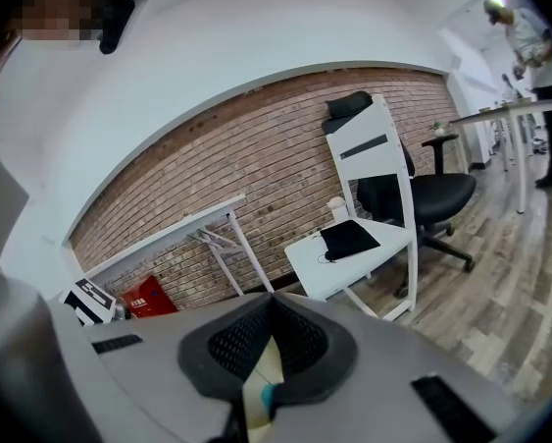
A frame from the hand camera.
what is distance of the surface at [361, 134] to the camera
[inches] Number only. 16.9
What's the distance from my viewpoint to the surface at [355, 215]? [inches] Number only. 26.7
If I'm looking through this camera, how far away is the surface at [400, 209]? [inches] Number only. 20.5
Find the depth of the surface at [295, 94]. [inches] Number only. 33.5
What's the distance from my viewpoint to the surface at [396, 319]? [inches] Number only. 18.2
Guess how far the surface at [389, 205] is from the lens. [inches] Number only. 22.3
How far does the camera sit from the surface at [245, 114]? [inches] Number only. 34.0
